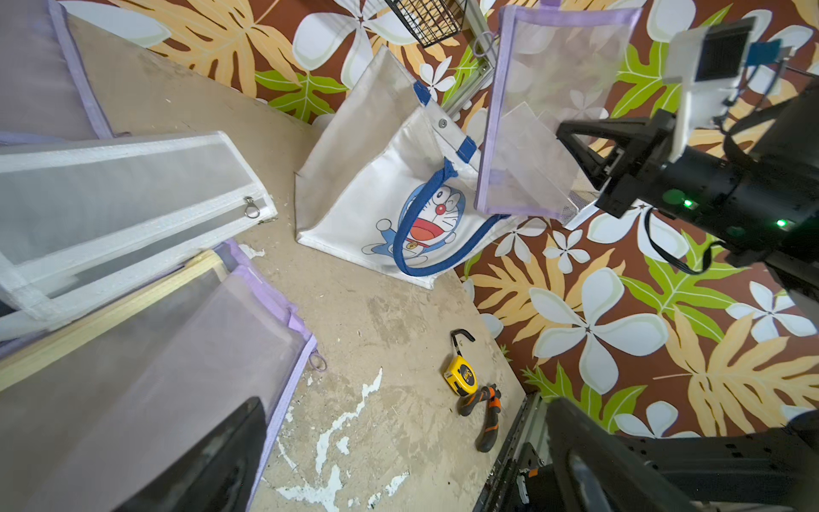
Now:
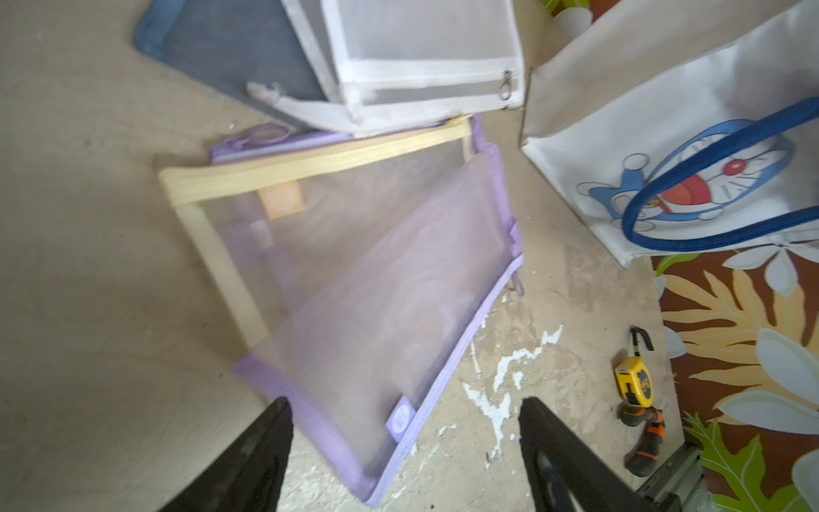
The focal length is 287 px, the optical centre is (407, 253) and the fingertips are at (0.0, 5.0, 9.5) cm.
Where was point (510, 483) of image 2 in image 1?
out of view
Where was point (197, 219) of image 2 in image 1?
out of view
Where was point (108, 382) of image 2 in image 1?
out of view
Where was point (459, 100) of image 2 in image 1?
[196, 240]
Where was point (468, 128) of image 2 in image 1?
[217, 257]
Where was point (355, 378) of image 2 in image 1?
out of view
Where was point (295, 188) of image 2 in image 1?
out of view
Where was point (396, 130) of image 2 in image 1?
[116, 298]
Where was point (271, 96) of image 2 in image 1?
out of view
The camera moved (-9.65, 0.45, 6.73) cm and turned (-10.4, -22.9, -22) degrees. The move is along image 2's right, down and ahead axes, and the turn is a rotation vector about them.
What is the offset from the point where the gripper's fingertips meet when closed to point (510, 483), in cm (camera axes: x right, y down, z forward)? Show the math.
Match in image 1: out of view, so can't triangulate
Depth by eye ≈ 23.5 cm
Right of the camera ≈ 8.5 cm
Down from the camera ≈ 17.7 cm
From the fingertips = (right, down, depth) - fingertips = (8.5, 17.7, 23.5) - (0.0, 5.0, 9.5) = (8.5, 12.7, 14.0) cm
Between the fingers? no
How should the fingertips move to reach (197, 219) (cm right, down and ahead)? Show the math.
Match in image 1: out of view, so can't triangulate
Depth by eye ≈ 13.2 cm
Right of the camera ≈ -9.7 cm
Down from the camera ≈ -1.4 cm
From the fingertips = (right, down, depth) - fingertips = (-9.7, -1.4, 13.2) - (0.0, 5.0, 9.5) = (-9.7, -6.4, 3.7) cm
Between the fingers? no
